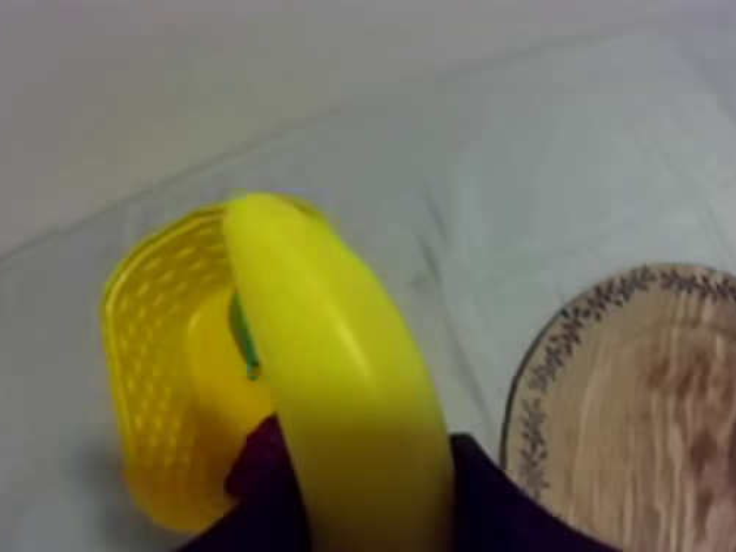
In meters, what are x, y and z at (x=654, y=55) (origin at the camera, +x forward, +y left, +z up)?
(0.559, -0.330, 0.255)

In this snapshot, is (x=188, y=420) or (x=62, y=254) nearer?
(x=188, y=420)

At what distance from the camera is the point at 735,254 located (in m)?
0.47

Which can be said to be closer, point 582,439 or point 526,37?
point 582,439

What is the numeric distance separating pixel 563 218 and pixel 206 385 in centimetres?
35.3

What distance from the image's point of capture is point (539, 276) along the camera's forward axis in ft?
1.60

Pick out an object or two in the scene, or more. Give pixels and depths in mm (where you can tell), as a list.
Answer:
- banana (348, 367)
- yellow basket (157, 383): 416 mm

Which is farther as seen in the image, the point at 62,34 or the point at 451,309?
the point at 451,309

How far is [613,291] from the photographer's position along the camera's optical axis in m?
0.47

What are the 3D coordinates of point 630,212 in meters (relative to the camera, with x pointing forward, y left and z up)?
(0.498, -0.250, 0.061)

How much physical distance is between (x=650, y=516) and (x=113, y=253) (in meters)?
0.57

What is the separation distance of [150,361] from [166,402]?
0.04 metres

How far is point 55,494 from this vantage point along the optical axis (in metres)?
0.47

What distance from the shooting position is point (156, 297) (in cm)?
43.9

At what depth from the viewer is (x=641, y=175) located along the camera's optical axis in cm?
51.0

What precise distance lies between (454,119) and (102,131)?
34.8 centimetres

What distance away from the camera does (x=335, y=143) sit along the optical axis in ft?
1.84

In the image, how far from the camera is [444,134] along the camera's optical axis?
0.55 m
